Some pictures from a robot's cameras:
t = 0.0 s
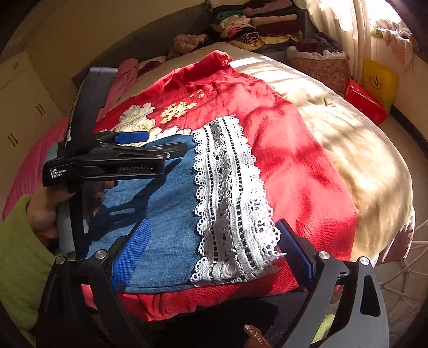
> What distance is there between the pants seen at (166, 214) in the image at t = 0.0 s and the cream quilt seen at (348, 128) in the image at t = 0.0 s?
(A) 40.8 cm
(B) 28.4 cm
B
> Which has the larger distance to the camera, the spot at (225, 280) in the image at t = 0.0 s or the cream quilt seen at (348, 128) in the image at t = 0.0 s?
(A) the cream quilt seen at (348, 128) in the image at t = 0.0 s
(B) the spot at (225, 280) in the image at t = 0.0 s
A
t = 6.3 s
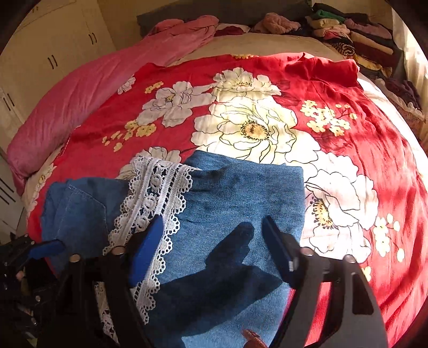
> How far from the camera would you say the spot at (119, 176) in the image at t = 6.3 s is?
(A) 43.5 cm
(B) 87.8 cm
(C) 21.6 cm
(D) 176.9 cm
C
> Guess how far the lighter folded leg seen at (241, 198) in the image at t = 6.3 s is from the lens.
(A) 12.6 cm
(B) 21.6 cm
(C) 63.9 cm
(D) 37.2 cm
A
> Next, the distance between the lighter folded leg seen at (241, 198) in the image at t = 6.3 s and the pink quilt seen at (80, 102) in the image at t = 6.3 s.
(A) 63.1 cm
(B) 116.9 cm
A
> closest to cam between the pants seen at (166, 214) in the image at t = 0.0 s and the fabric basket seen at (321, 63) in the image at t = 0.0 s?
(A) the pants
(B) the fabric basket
A
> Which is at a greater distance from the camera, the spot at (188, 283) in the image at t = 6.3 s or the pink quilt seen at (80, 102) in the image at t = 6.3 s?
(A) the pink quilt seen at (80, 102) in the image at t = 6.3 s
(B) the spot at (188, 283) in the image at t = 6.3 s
A
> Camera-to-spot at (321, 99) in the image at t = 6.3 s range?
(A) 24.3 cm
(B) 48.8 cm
A
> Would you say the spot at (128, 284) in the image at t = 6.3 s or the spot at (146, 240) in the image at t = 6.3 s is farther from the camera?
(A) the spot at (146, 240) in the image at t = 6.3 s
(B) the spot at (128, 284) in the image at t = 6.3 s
A
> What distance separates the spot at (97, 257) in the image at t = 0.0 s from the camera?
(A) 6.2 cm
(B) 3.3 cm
A
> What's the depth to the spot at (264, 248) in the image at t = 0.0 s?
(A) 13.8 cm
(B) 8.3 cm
B
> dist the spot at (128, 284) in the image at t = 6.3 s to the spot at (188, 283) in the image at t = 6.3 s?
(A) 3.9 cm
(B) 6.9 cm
B
